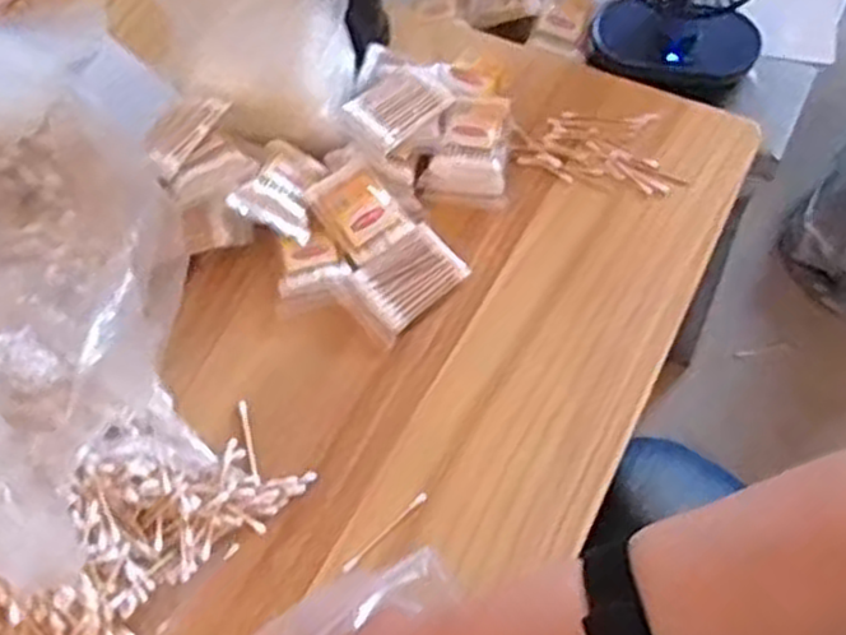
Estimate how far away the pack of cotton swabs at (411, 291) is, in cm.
69.9
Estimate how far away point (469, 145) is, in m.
0.725
